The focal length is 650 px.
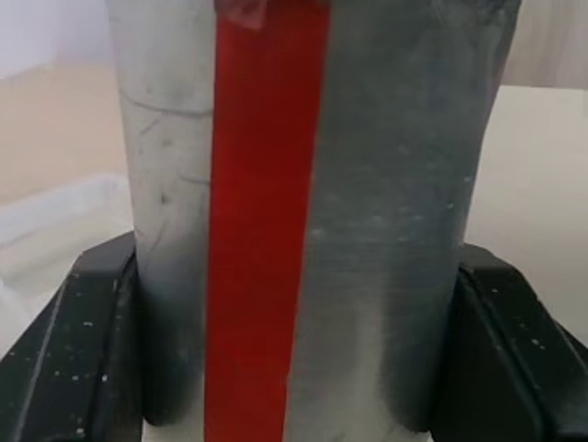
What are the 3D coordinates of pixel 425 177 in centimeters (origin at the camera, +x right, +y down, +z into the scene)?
(1.3, -0.4, 6.7)

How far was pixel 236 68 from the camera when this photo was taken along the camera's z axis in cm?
6.0

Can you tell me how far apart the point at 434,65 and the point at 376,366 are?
0.03 metres

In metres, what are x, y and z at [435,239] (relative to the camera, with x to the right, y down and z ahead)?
(0.015, 0.002, 0.071)

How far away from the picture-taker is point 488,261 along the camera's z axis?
0.09 meters

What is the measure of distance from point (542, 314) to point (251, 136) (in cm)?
3.9

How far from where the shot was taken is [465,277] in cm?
8.3

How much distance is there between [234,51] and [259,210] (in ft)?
0.05

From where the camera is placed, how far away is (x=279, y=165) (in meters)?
0.06

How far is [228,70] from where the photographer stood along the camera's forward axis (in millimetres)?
60

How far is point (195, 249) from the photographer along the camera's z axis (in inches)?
2.69

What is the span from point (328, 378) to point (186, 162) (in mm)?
29

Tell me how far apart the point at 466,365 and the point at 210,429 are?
0.03 metres

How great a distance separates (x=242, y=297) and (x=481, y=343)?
0.03m

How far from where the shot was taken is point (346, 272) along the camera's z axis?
6.8cm

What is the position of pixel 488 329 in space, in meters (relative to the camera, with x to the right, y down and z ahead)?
(0.021, 0.012, 0.074)

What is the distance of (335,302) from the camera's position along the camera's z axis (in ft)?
0.23

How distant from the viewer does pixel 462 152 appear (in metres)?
0.07
